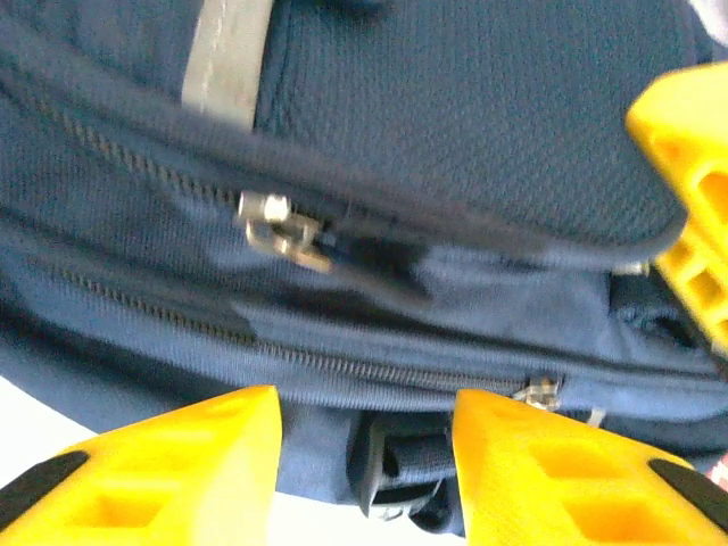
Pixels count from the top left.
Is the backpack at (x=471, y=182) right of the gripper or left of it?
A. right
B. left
A

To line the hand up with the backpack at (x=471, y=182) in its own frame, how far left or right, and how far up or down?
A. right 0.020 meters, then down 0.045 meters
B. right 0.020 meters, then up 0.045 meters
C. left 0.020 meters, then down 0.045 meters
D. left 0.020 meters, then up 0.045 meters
B

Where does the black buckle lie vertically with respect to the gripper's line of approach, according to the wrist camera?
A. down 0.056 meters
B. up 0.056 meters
A

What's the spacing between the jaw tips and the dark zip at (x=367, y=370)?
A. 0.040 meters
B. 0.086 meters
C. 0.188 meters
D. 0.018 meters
D

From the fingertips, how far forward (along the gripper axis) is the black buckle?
0.018 meters

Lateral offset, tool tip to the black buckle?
right 0.008 meters

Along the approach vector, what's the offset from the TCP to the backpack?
0.017 meters

